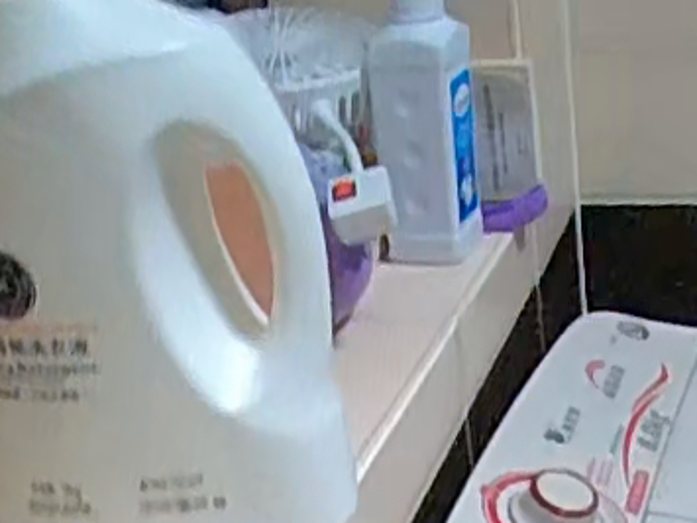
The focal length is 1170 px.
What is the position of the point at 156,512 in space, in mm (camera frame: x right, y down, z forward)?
(-86, 112, 521)

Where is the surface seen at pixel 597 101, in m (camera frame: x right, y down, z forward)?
(0.185, -0.119, 0.871)

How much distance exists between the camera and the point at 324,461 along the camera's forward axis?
0.541 meters

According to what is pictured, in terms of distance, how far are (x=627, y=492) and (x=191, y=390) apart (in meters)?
0.353

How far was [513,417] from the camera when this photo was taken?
2.556ft

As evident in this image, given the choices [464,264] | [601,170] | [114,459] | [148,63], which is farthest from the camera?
[601,170]

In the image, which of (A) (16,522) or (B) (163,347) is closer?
(B) (163,347)

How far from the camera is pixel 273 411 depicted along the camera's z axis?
0.522 metres

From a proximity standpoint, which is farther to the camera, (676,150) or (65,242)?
(676,150)

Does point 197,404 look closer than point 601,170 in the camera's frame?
Yes

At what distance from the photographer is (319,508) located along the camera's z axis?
537mm

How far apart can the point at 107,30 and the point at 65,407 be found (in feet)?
0.535

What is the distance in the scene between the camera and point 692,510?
721mm

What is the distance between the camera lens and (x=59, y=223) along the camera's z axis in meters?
0.476

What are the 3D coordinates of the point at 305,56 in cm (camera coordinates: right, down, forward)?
(-3.2, -15.4, 88.1)

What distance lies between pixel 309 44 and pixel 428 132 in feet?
0.398

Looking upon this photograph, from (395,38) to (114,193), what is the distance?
381mm

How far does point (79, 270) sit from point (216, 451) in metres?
0.099

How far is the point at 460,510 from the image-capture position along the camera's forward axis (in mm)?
696

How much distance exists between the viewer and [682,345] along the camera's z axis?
0.924 metres

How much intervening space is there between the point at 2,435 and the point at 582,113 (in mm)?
519

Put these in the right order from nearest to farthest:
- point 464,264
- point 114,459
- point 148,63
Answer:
point 148,63 → point 114,459 → point 464,264

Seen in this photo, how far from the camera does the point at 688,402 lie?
0.845m
